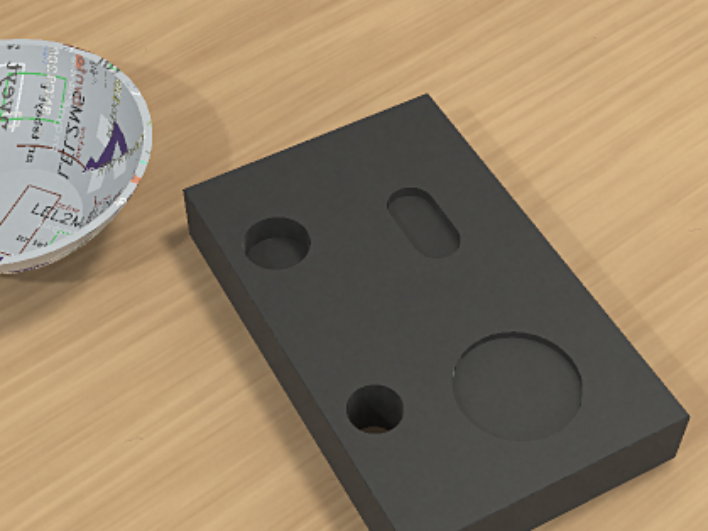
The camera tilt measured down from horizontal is 52°.
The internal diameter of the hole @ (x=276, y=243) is 25mm.
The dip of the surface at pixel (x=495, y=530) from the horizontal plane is 90°.
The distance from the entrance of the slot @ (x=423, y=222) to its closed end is 5mm.
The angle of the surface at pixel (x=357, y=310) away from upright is 90°.
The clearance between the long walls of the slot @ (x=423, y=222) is 18mm.
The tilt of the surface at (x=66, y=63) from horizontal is 64°.
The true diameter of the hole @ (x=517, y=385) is 44mm.
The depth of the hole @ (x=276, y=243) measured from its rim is 12mm.
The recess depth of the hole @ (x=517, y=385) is 4mm.
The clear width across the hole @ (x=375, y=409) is 20mm.
